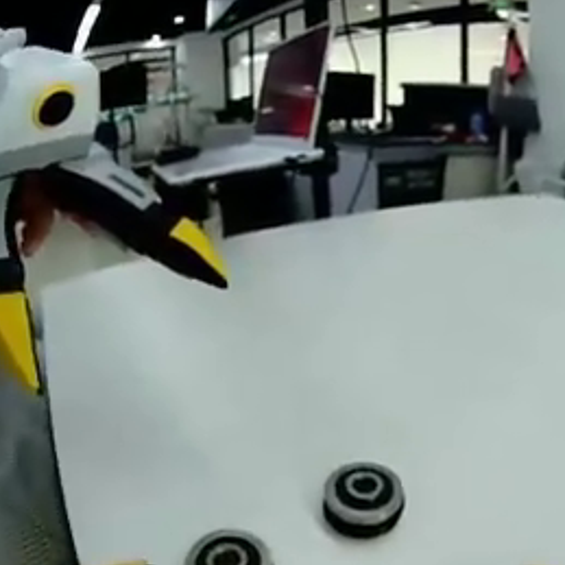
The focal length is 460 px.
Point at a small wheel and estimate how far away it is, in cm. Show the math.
Position in the image: (363, 496)
Edge pixels: (323, 500), (404, 500)
Size in pixels = 404 - 323 = 81 px
True size ≈ 4.2 cm
Distance = focal length · true size / size in pixels = 460 · 4.2 / 81 = 23.9 cm
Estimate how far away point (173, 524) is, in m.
0.230
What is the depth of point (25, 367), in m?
0.165
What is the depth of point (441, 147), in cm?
212.3
